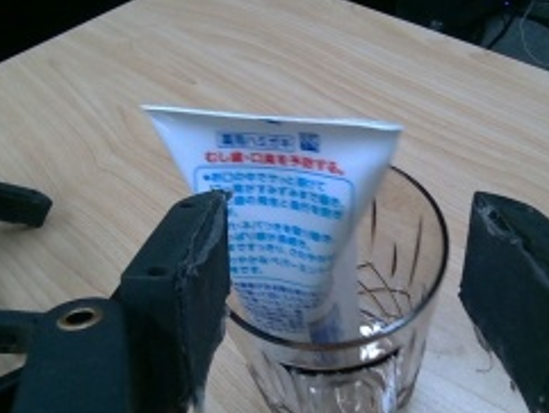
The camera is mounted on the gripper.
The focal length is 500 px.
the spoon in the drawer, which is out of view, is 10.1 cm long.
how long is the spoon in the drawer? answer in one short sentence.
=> the spoon in the drawer is 10.1 cm long.
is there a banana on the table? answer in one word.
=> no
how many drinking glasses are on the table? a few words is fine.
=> just one glass
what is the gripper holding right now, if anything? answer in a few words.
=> nothing, it looks open
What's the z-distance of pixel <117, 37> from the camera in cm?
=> Approximately 46.6 cm
